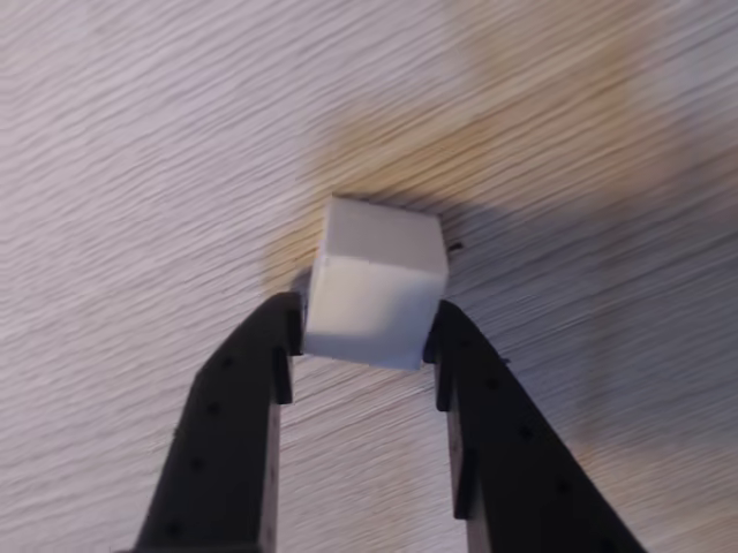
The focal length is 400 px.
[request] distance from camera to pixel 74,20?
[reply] 3.8 inches
